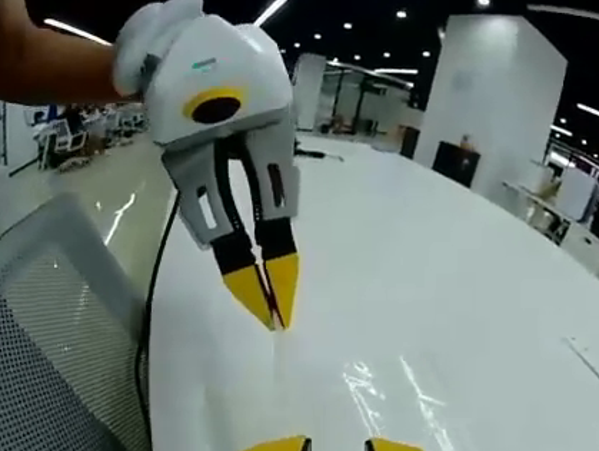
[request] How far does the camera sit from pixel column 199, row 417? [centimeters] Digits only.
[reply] 20
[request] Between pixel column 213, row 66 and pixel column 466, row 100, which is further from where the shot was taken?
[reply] pixel column 466, row 100
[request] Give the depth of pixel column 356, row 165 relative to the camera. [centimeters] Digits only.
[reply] 116
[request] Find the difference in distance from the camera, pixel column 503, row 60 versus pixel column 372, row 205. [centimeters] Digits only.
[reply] 131
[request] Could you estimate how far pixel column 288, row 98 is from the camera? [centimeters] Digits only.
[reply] 15
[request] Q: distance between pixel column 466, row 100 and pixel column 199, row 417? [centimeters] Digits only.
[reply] 309
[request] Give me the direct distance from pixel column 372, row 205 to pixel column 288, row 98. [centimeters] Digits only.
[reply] 61
